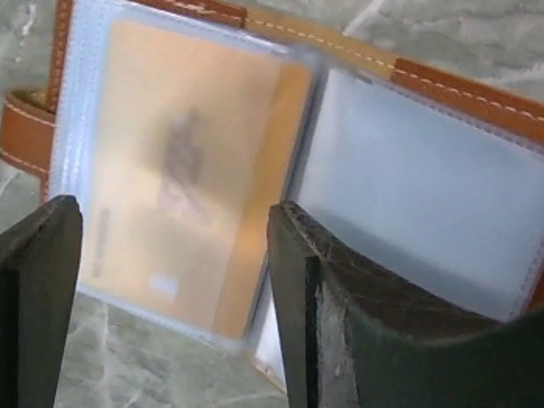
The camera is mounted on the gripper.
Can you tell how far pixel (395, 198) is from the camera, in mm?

Approx. 144 mm

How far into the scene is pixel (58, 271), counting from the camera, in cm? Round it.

Approx. 14 cm

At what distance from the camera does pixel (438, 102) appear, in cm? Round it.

Approx. 13 cm

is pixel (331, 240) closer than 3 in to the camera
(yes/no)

No

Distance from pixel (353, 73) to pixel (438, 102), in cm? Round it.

Approx. 2 cm

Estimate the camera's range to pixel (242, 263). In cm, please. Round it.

Approx. 17 cm

